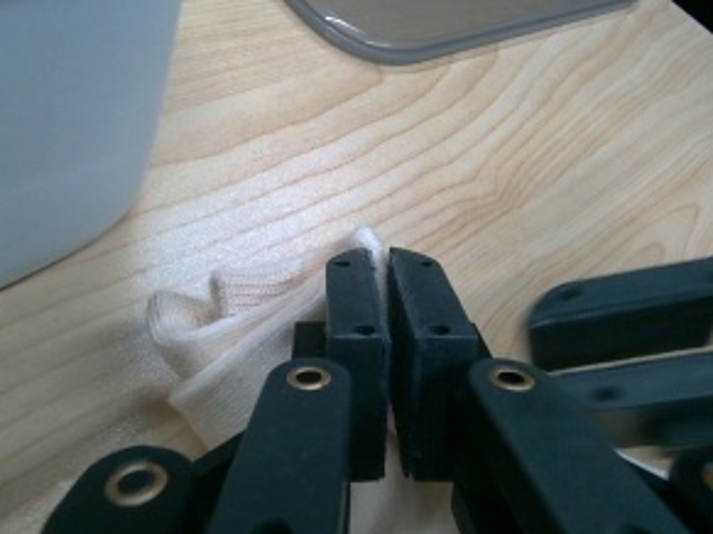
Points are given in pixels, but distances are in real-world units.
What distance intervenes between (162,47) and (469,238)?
0.390ft

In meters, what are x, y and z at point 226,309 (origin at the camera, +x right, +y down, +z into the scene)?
(-0.028, 0.009, 0.112)

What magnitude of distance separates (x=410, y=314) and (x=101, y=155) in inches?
2.59

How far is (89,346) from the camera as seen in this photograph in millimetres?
114

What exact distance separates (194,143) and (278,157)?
2.6 cm

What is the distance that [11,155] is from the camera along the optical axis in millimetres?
80

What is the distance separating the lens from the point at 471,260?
0.578 ft

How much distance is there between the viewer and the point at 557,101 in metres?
0.259

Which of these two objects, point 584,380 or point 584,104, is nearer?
point 584,380

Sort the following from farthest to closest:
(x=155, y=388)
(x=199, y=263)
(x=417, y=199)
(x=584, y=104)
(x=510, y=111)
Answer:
(x=584, y=104) > (x=510, y=111) > (x=417, y=199) > (x=199, y=263) > (x=155, y=388)

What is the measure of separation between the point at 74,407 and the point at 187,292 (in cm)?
3.6

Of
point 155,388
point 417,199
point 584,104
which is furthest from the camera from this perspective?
point 584,104

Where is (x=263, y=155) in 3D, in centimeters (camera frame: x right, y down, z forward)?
(-2.9, -3.5, 16.5)

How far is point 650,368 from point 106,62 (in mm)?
106

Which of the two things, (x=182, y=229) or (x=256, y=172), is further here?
(x=256, y=172)

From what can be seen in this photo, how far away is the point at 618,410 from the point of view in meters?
0.096

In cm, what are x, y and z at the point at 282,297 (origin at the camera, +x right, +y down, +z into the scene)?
(-1.7, 0.7, 12.2)

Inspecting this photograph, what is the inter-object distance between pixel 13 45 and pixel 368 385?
0.215 ft

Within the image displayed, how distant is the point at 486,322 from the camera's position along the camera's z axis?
0.164m

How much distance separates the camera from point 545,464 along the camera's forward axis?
5.3 centimetres

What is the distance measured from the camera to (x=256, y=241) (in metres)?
0.146

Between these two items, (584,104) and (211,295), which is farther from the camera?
(584,104)

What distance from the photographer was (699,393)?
92 millimetres
